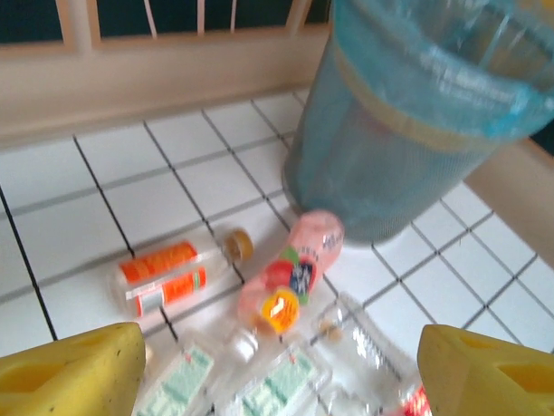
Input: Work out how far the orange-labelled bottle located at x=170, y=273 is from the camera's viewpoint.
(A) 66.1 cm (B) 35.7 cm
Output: (B)
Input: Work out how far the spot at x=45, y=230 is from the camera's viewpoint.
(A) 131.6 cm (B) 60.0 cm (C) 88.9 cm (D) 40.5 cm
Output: (D)
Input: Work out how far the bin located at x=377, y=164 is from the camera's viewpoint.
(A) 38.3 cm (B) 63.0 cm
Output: (A)
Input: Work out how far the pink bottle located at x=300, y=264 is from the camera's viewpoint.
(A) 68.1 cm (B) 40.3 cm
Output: (B)
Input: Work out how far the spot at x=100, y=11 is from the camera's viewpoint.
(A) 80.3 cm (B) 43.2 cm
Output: (B)
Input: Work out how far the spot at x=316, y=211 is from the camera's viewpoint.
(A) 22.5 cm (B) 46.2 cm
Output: (B)
